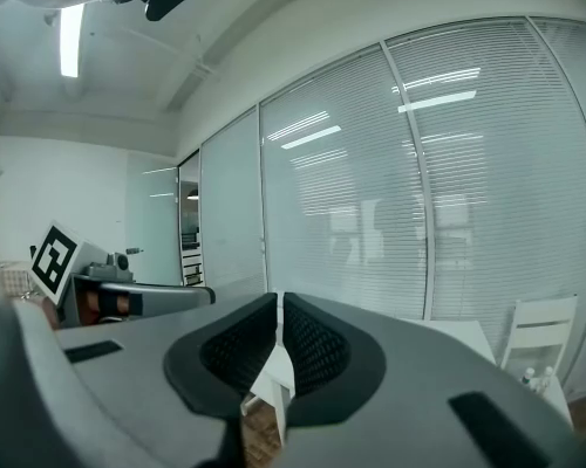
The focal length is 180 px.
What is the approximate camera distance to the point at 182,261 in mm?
2701

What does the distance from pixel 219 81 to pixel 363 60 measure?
6.370ft

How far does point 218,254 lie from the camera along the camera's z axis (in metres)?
1.829

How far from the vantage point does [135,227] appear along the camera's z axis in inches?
83.50

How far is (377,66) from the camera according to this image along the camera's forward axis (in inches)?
28.87

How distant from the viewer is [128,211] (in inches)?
79.51

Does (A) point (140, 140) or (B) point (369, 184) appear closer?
(B) point (369, 184)

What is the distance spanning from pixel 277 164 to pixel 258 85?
894 millimetres

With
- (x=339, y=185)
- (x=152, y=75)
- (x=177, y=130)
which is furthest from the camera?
(x=177, y=130)

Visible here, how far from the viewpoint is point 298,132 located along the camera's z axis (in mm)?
1123

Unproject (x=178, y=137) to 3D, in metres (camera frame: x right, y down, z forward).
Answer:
(-2.048, -1.679, 2.515)

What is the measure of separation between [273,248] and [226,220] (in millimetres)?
662

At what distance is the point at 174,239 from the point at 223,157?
1810 mm

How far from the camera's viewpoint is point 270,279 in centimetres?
139.8

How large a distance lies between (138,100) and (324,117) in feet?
11.068

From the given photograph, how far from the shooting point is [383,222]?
883mm

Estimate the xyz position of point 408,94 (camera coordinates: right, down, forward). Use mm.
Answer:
(637, -730, 680)

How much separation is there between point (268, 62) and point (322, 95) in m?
0.848

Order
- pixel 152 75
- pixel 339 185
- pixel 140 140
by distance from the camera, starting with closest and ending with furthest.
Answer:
pixel 339 185, pixel 152 75, pixel 140 140

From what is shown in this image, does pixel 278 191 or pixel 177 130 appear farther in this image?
pixel 177 130

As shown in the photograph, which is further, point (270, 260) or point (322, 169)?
point (270, 260)

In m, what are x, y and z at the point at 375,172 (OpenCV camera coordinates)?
(0.451, -0.324, 0.872)

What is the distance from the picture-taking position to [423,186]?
72.8 cm
